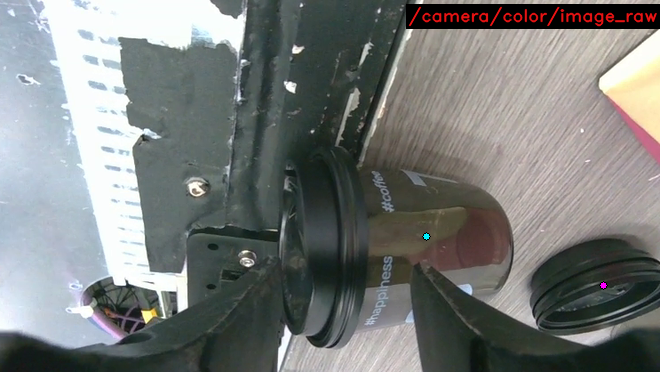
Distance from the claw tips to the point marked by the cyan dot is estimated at 34 millimeters.
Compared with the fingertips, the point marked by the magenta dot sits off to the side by 170 millimeters to the right.
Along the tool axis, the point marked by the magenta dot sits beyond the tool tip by 46 millimeters.
